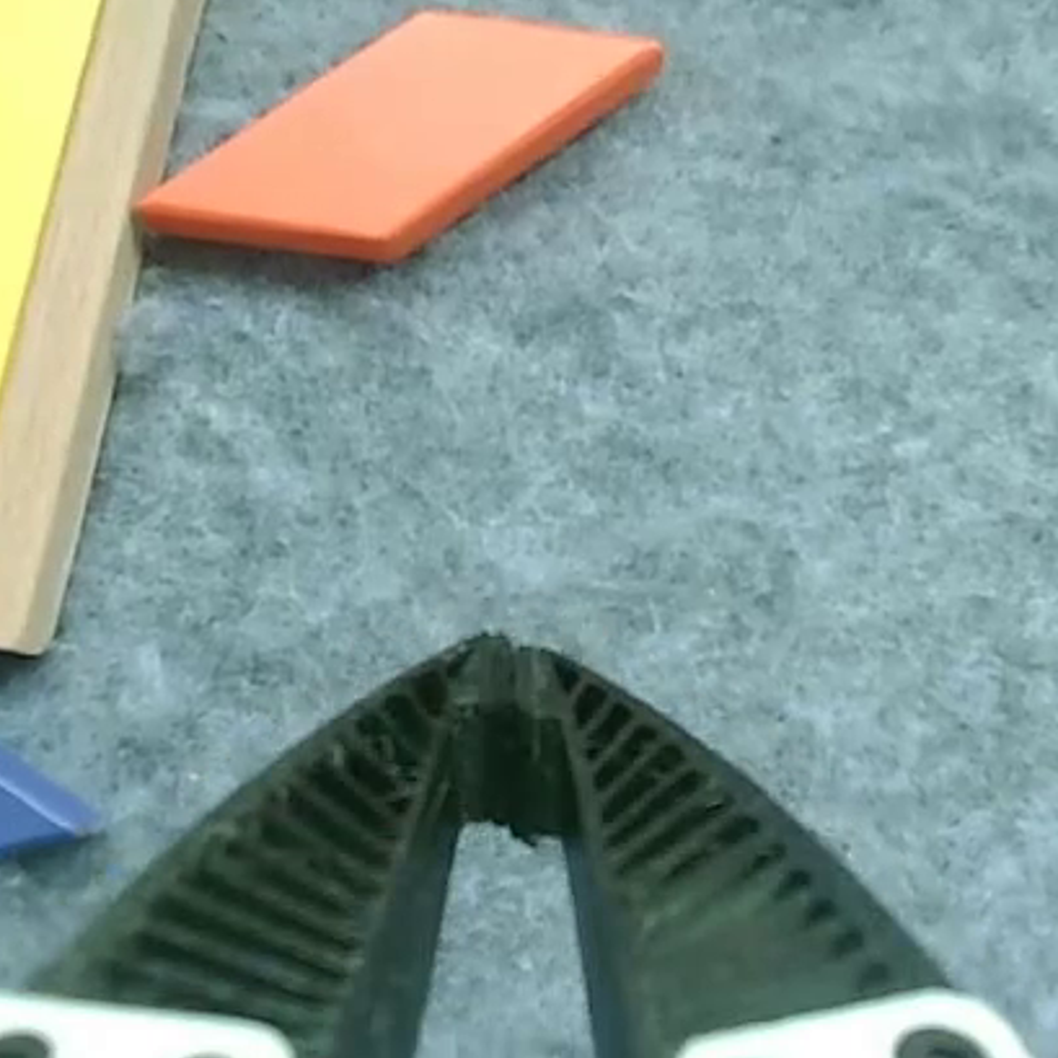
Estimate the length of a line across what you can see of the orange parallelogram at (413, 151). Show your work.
Physical size ~ 2.7 cm
Edges: (349, 57), (458, 217)
Size in pixels = sqrt((458 - 349)**2 + (217 - 57)**2) = 194 px
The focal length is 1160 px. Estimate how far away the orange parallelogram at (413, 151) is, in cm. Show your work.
Distance = focal length * physical size / size in pixels = 1160 * 2.7 / 194 = 16.1 cm
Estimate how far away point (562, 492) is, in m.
0.158
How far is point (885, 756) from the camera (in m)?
0.152
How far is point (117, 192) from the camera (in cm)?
15.6
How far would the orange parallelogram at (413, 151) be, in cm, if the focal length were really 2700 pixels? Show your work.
Distance = focal length * physical size / size in pixels = 2700 * 2.7 / 194 = 37.6 cm
